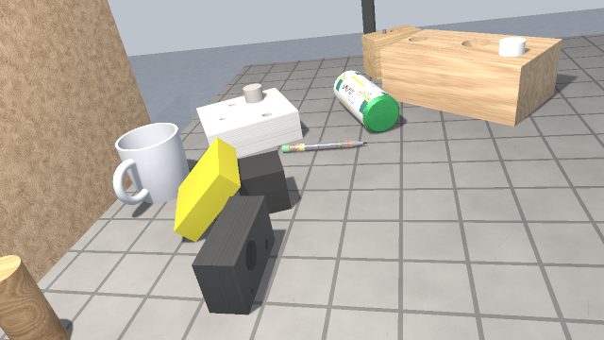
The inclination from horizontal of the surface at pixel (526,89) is 90 degrees.
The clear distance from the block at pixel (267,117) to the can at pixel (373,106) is 3.0 inches.
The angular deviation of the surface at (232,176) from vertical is 42 degrees.
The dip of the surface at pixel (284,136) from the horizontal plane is 90 degrees.
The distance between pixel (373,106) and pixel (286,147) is 5.0 inches.
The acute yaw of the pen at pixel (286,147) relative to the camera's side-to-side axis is 7 degrees.
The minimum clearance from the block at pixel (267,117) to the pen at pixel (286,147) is 0.8 inches.
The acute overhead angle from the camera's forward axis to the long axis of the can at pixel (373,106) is 9 degrees.
